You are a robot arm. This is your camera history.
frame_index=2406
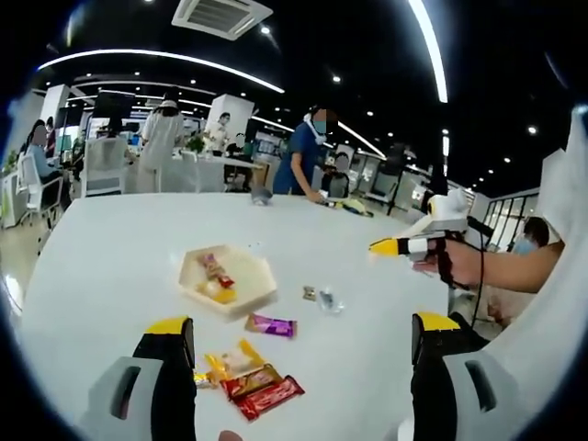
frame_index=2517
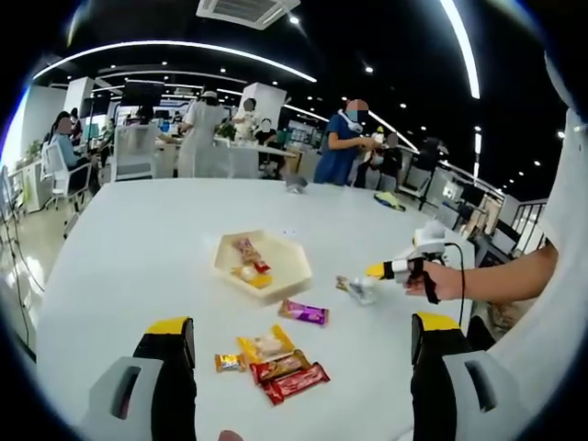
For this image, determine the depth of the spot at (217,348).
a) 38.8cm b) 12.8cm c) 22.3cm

c)

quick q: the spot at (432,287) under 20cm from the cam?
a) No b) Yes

a)

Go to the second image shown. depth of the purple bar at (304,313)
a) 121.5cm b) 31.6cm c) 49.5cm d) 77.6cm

b)

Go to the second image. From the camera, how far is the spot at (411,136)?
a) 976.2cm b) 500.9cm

b)

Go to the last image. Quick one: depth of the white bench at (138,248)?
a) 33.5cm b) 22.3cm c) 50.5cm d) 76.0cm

a)

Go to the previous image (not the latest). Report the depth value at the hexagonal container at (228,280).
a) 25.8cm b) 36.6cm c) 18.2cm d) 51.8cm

b)

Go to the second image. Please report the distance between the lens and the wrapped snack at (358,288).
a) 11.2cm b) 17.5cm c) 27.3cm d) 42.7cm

d)

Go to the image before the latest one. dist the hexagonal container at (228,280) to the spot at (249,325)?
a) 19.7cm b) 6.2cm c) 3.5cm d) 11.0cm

d)

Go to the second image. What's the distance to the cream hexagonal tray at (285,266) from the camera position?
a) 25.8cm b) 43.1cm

b)

